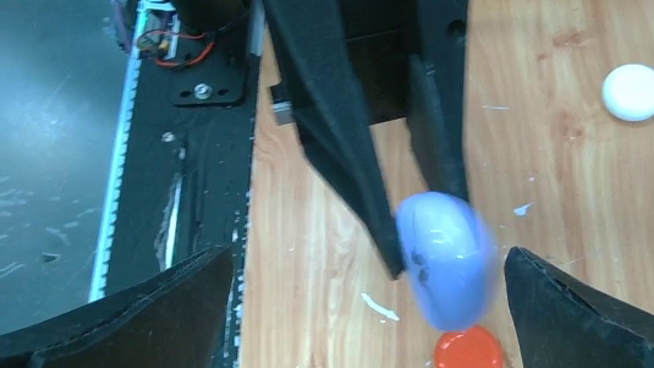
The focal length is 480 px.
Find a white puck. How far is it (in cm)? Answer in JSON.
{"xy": [633, 87], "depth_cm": 38.6}
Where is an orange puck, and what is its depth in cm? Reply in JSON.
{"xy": [468, 356], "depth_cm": 33.5}
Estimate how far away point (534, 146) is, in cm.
39.9
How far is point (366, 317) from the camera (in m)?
0.37
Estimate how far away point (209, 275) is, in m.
0.13
